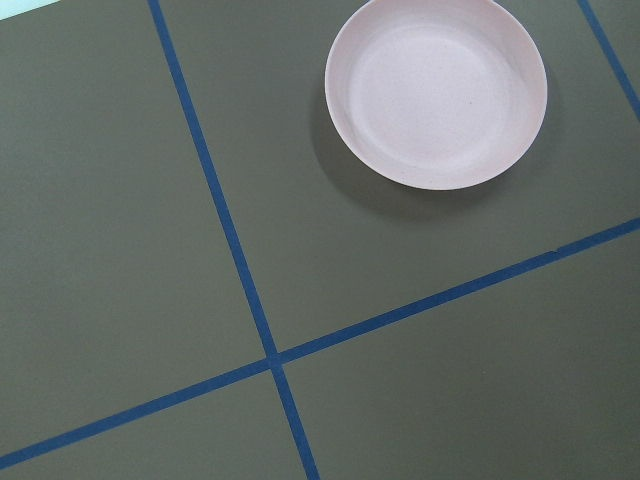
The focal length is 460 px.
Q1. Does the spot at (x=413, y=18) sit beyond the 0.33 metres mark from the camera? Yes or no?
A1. Yes.

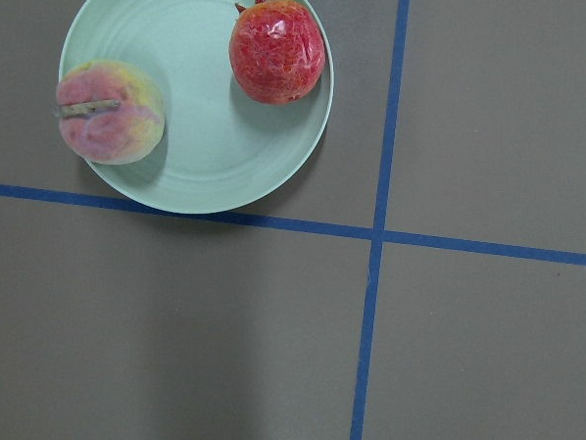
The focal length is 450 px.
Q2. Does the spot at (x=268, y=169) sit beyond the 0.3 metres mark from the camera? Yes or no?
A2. Yes.

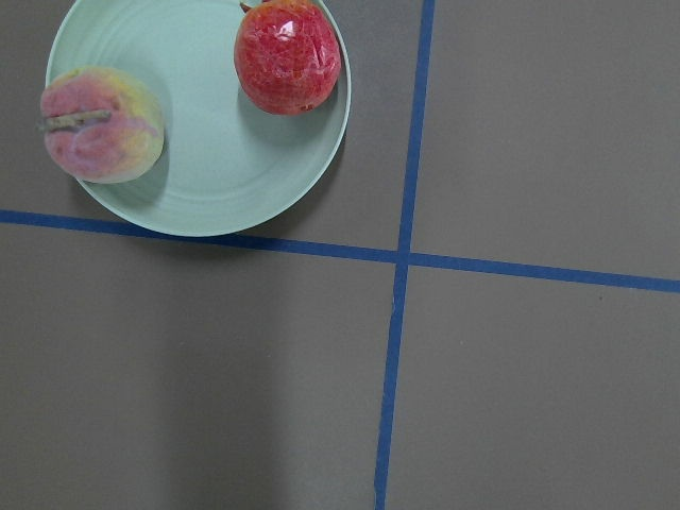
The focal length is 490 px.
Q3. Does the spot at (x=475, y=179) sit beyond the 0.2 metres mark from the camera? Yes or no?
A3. Yes.

